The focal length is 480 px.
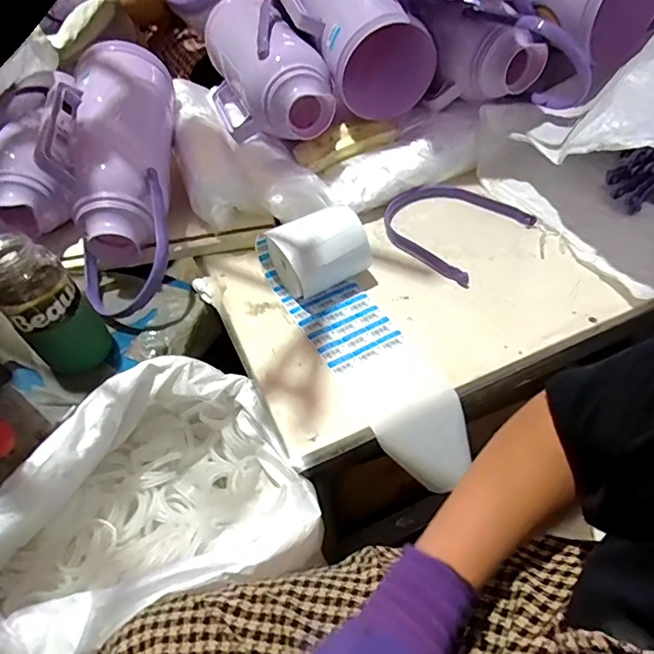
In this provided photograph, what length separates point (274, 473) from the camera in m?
0.566

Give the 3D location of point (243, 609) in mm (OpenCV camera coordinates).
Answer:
(-73, 247, 422)

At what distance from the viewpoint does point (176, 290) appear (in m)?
0.722

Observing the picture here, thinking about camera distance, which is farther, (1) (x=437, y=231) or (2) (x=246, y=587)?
(1) (x=437, y=231)

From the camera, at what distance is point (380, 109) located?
0.882 meters

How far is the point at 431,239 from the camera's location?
0.756 metres

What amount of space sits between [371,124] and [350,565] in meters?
0.668

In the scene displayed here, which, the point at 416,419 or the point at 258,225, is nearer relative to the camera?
the point at 416,419

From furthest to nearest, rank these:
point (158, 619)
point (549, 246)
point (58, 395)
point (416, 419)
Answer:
point (549, 246) > point (58, 395) > point (416, 419) > point (158, 619)

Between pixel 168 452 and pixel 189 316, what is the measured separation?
0.193m

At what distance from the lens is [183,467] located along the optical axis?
26.56 inches

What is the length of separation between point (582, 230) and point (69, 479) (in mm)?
783

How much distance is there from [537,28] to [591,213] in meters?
0.296

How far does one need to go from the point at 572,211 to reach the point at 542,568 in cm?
58.8

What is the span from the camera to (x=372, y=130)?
81.3 cm

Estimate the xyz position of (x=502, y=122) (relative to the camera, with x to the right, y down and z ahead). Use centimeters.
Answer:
(32.5, -37.8, 89.2)

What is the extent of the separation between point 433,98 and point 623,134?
327 millimetres

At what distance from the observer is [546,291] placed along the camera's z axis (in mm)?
680

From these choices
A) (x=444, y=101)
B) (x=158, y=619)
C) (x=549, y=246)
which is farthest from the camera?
(x=444, y=101)

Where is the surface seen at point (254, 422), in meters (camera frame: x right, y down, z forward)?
(-0.090, 0.119, 0.598)

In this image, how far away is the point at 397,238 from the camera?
2.401 feet

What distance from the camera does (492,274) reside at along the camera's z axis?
27.77 inches

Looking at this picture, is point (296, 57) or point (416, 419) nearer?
point (416, 419)
